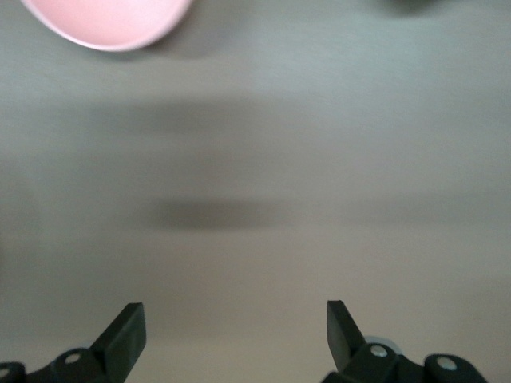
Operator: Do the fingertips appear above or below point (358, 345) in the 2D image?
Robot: above
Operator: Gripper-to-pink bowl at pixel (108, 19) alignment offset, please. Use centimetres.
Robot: left: 11.4; up: 19.4
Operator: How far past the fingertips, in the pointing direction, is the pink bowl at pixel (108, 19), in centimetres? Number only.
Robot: 11.9
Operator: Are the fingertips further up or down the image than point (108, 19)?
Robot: down
